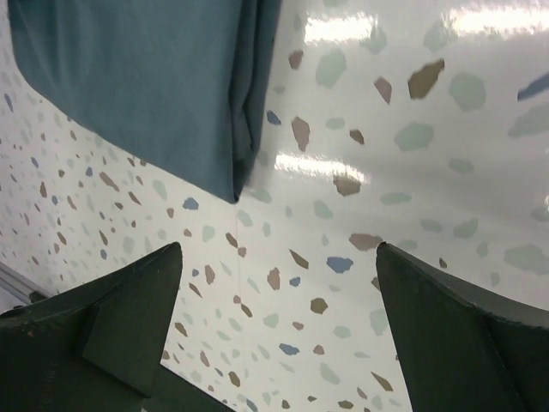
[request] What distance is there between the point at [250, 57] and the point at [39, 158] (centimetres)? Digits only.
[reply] 35.0
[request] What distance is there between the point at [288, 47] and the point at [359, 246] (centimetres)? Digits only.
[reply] 12.5
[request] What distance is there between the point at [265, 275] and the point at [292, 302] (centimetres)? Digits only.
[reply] 2.9
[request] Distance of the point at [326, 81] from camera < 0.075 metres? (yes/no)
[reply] no
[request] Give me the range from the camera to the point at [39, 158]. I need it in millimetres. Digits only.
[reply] 402
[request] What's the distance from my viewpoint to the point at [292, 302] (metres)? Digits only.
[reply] 0.259
